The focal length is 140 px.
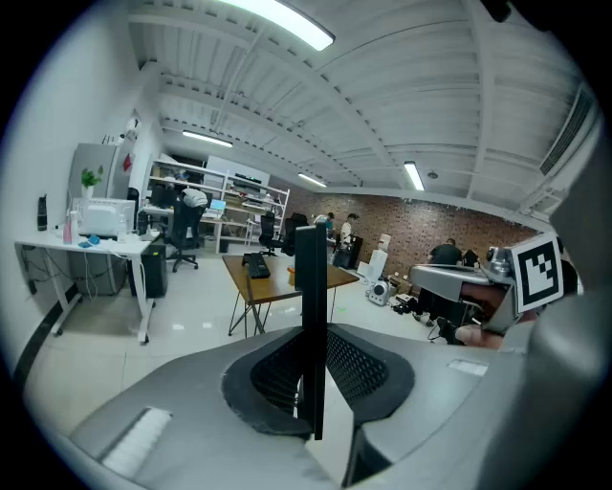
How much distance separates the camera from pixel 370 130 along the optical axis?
175.8 cm

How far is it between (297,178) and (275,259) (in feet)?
14.382

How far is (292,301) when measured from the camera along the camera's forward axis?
1761 millimetres

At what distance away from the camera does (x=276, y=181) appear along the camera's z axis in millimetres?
5684

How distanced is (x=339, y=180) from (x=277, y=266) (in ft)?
14.293

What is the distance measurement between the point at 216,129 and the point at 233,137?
490mm

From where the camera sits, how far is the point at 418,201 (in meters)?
2.898

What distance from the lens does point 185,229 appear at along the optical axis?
1606 mm

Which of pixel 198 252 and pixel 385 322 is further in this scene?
pixel 198 252

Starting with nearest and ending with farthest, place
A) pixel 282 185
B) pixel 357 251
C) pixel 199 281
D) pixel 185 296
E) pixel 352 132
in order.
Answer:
pixel 185 296
pixel 199 281
pixel 352 132
pixel 357 251
pixel 282 185

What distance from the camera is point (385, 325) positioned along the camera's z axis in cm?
161.8

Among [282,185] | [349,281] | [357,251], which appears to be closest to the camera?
[349,281]

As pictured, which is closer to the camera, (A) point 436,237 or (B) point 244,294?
(B) point 244,294

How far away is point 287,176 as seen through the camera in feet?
14.822

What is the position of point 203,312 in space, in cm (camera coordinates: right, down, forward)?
(-99.6, 63.7, 113.3)

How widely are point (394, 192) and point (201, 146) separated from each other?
511.1 cm

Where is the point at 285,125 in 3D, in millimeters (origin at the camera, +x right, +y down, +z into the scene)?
(-413, -2254, 2233)

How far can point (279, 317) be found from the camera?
1.426m

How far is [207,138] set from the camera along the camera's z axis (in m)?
2.177

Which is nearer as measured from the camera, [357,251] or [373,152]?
[373,152]

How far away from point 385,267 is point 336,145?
3071 mm

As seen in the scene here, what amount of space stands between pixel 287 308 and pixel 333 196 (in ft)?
14.118

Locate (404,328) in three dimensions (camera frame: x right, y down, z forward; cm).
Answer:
(130.4, 112.2, 158.2)
